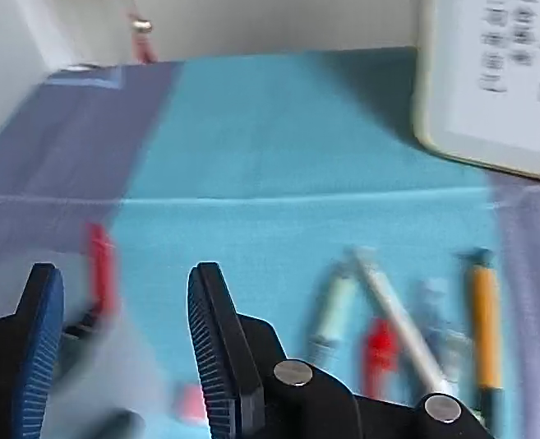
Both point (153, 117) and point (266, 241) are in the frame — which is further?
point (153, 117)

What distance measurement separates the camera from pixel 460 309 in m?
0.26

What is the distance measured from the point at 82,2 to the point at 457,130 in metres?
0.58

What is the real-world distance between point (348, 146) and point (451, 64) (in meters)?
0.09

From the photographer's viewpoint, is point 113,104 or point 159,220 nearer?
point 159,220

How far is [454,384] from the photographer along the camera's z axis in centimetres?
22.7

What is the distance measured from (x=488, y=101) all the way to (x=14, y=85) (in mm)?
712

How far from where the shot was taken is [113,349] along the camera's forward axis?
6.95 inches

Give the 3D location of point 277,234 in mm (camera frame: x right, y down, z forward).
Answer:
(5, 9, 310)

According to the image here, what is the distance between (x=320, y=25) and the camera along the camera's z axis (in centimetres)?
63.4

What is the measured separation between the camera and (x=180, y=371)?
255 millimetres

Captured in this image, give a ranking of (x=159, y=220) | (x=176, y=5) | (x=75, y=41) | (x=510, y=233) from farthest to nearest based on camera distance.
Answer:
1. (x=75, y=41)
2. (x=176, y=5)
3. (x=159, y=220)
4. (x=510, y=233)

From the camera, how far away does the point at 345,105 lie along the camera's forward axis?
385 mm

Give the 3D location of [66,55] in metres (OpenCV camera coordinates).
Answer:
(-0.316, -0.259, 0.724)

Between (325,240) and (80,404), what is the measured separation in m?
0.17

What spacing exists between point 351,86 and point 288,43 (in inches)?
11.53

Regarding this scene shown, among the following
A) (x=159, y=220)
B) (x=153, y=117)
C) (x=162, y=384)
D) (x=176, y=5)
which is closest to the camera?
(x=162, y=384)

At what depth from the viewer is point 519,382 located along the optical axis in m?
0.22

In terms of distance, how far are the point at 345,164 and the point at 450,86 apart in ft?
0.29

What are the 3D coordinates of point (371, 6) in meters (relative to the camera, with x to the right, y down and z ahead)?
(0.141, -0.262, 0.602)

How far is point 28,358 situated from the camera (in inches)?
3.09

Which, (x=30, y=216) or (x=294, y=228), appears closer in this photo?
(x=294, y=228)

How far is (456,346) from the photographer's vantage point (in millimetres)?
239
